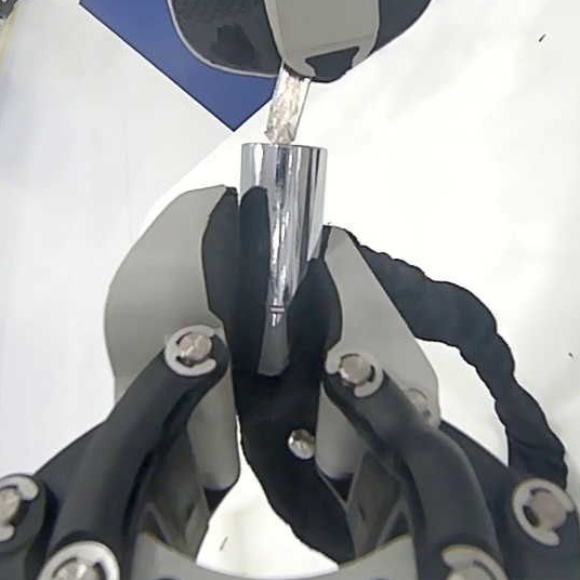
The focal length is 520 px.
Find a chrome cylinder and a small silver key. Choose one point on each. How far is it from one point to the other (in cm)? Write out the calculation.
Chrome cylinder: pixel (289, 173), depth ≈ 11.1 cm
Small silver key: pixel (289, 99), depth ≈ 11.5 cm
Offset across the image ≈ 1.7 cm
Depth offset = 11.5 − 11.1 = 0.4 cm
Distance = √(offset across the image² + depth offset²) = √(1.7² + 0.4²) = 1.7 cm
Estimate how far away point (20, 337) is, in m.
2.163
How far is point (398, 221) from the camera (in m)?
0.439
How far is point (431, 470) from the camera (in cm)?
7.3
